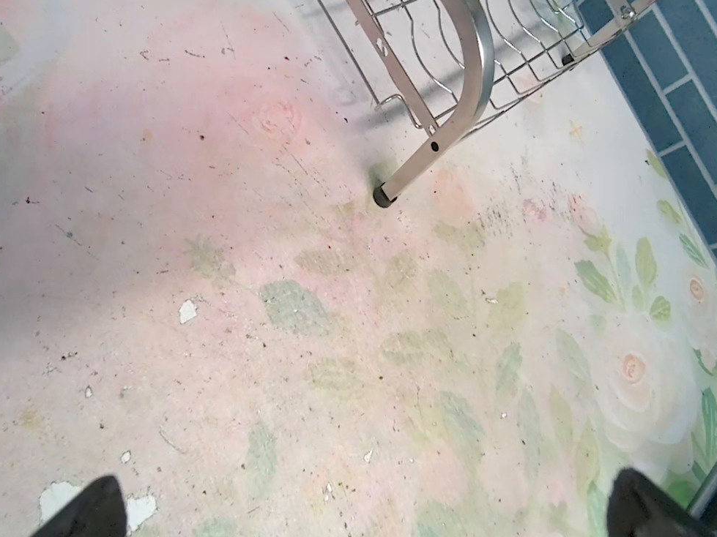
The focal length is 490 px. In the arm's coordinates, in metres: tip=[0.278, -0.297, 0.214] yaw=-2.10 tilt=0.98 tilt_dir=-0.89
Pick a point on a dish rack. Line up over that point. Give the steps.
Dish rack: at (472, 49)
Where the gripper would land: (184, 453)
Error right in the image ~ 0.090 m
Error up in the image ~ 0.174 m
Image right, in the arm's axes = (cos(yaw), sin(yaw)) = (cos(-2.10), sin(-2.10)) = (-0.505, -0.863)
Image up, in the arm's axes = (-sin(yaw), cos(yaw)) = (0.863, -0.505)
Move = error right * image right + error up * image up = 0.090 * (-0.505, -0.863) + 0.174 * (0.863, -0.505) = (0.105, -0.166) m
Goal = tip + move = (0.278, -0.297) + (0.105, -0.166) = (0.383, -0.463) m
Length of the move = sqrt(0.105**2 + (-0.166)**2) = 0.196 m
Lined up to begin with (within 0.02 m)? 0.196 >= 0.02, so no
